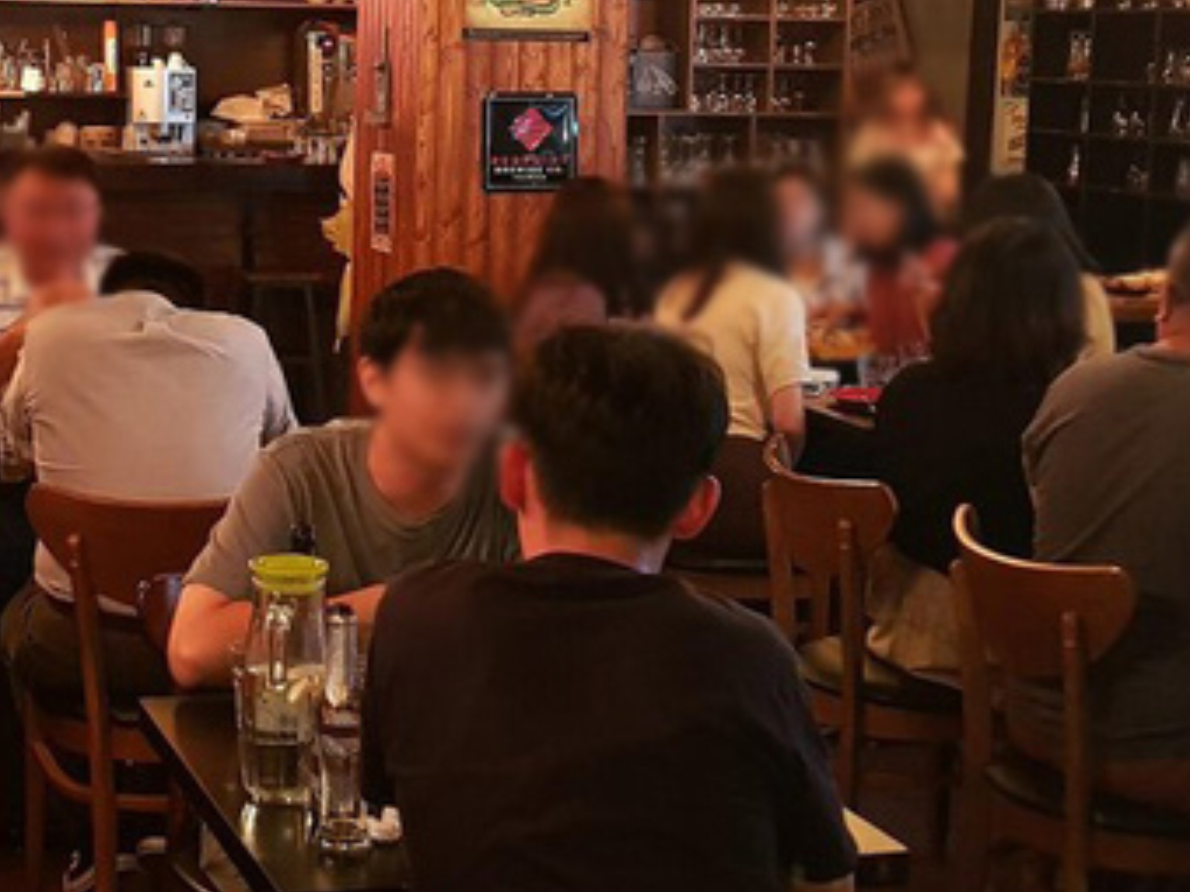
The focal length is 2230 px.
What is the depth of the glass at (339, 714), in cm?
220.5
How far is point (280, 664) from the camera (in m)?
2.365
